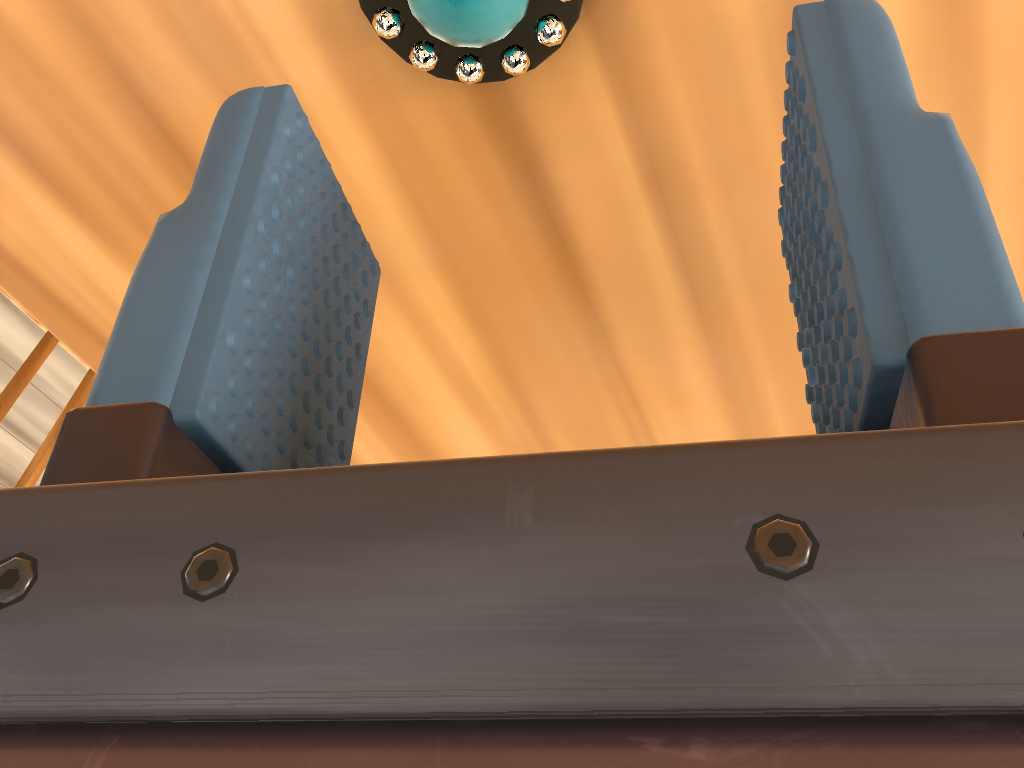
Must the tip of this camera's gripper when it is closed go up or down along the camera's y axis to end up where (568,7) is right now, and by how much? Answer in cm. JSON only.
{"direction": "up", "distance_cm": 3.3}

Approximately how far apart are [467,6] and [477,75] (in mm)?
17

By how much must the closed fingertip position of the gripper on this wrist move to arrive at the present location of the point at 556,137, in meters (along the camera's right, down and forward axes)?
(0.003, -0.018, 0.056)

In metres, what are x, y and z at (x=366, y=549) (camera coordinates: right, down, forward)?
(-0.011, 0.013, 0.069)

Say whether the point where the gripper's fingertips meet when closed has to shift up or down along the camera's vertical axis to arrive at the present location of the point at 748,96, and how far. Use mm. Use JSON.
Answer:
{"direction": "up", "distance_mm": 23}

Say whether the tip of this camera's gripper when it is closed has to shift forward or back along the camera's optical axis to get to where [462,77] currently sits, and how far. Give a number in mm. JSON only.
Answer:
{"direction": "forward", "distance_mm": 37}

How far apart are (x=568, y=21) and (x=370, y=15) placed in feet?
0.114

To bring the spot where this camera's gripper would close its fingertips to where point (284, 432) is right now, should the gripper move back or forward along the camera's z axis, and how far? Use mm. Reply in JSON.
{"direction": "back", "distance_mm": 21}

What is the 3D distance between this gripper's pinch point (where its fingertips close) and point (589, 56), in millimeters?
52

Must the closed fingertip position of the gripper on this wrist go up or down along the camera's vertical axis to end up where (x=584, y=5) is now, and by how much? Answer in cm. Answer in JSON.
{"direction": "up", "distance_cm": 3.6}

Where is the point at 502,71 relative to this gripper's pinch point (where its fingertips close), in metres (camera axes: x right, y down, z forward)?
(-0.008, -0.025, 0.038)

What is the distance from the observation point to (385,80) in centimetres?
17.5

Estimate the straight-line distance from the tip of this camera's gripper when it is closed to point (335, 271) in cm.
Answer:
3.5

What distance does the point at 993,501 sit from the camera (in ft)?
0.200

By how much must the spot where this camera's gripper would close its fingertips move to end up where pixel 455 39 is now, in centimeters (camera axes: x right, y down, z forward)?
(-1.5, -2.7, 2.7)

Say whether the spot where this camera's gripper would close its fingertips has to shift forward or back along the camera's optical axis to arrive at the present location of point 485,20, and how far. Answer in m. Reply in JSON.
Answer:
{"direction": "forward", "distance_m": 0.023}

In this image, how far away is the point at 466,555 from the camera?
0.067m

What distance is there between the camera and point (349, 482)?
2.85 inches

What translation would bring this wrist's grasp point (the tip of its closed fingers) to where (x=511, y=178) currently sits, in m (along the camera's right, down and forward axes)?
(-0.006, -0.012, 0.064)

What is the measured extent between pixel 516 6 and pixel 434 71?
0.074 feet
